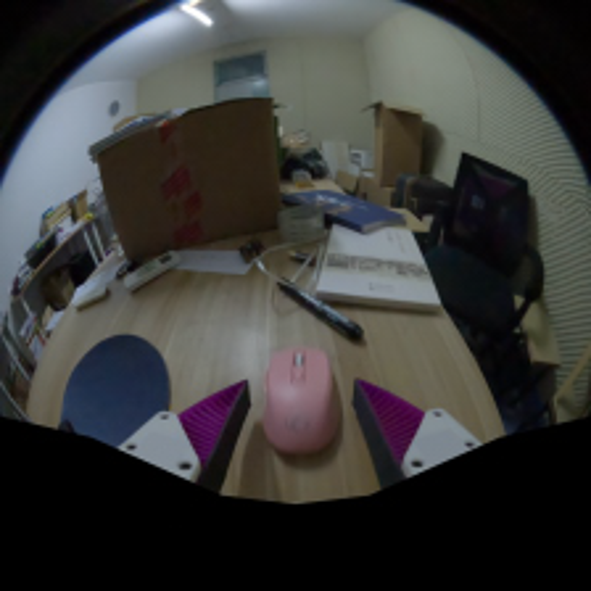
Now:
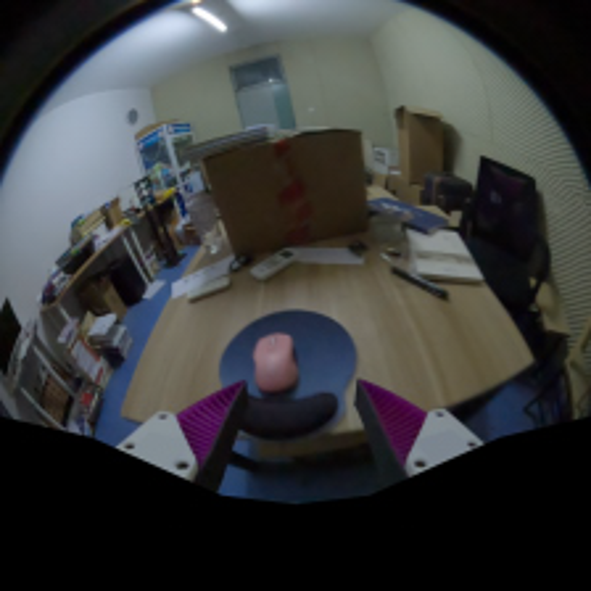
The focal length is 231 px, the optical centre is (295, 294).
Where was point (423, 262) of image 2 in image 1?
[334, 273]
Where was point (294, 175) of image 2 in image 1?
[179, 160]
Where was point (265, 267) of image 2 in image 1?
[135, 275]
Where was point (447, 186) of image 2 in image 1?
[421, 187]
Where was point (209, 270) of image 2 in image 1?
[104, 275]
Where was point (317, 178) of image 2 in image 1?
[207, 161]
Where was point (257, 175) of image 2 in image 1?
[140, 165]
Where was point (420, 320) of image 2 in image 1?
hidden
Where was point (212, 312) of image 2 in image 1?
[83, 325]
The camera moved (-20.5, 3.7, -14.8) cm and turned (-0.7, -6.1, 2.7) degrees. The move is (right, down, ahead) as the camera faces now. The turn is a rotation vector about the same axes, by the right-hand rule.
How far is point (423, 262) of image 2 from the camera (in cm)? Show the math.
Match in image 1: (334, 273)
Lens distortion: too large to triangulate
Depth by eye ~ 47.4 cm
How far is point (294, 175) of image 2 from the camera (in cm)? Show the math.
Match in image 1: (179, 160)
Lens distortion: too large to triangulate
Depth by eye ~ 53.2 cm
